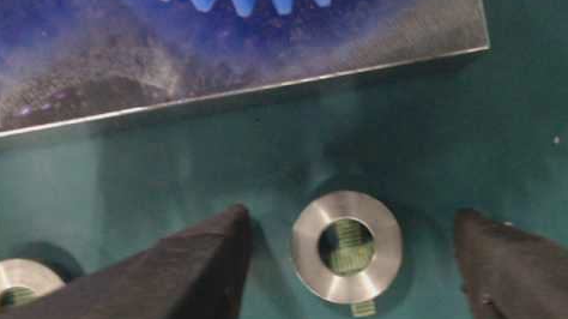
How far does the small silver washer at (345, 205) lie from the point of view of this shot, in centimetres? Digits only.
16.6
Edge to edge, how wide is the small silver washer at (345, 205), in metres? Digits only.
0.024
